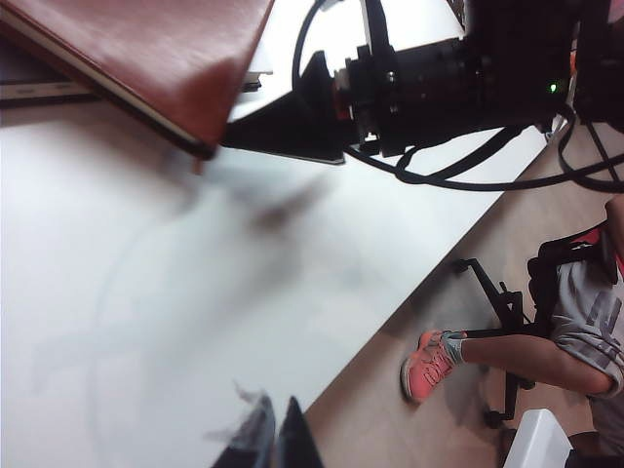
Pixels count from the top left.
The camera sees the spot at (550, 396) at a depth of 198 centimeters.
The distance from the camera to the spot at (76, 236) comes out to 23 centimeters.
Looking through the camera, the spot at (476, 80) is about 24 centimeters away.
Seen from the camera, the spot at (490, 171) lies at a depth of 63 centimeters.
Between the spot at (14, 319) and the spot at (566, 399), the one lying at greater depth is the spot at (566, 399).
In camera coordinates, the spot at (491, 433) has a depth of 169 centimeters.
